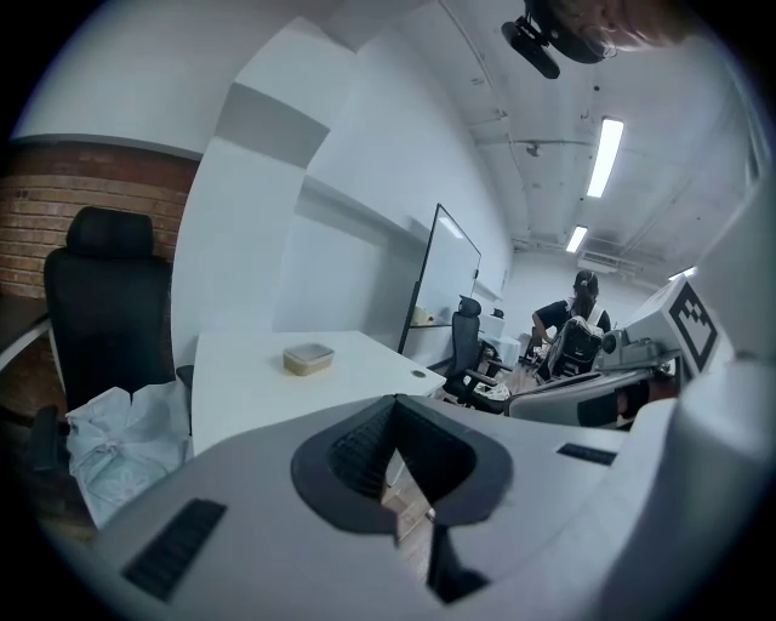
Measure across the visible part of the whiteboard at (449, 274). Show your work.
True size ~ 85.8 cm
Endpoints: (438, 325), (460, 228)
Size in pixels = sqrt((460 - 438)**2 + (325 - 228)**2) = 99 px
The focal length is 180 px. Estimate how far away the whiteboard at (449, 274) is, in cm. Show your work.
Distance = focal length * true size / size in pixels = 180 * 85.8 / 99 = 156.0 cm
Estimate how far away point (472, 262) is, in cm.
183.7
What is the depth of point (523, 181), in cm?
207.2
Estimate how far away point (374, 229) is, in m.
1.18
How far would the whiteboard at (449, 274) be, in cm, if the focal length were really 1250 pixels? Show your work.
Distance = focal length * true size / size in pixels = 1250 * 85.8 / 99 = 1083.3 cm
